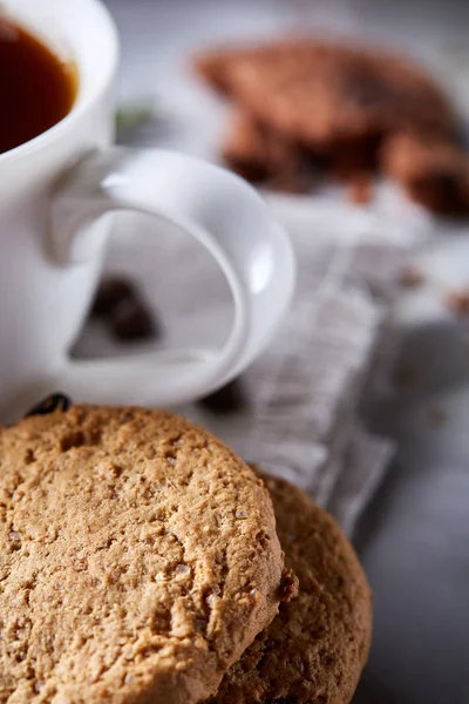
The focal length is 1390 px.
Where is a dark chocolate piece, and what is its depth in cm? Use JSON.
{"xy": [51, 405], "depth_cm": 24.9}
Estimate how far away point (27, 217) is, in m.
0.234
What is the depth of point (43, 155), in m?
0.227
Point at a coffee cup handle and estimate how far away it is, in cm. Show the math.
Pixel: (206, 224)
Endpoints: (145, 151), (206, 391)
Span in the image = sqrt((206 - 145)**2 + (391 - 151)**2) = 248 px
True span ~ 4.2 cm
Depth = focal length * true span / span in the image = 1390 * 4.2 / 248 = 23.5 cm
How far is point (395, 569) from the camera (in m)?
0.262
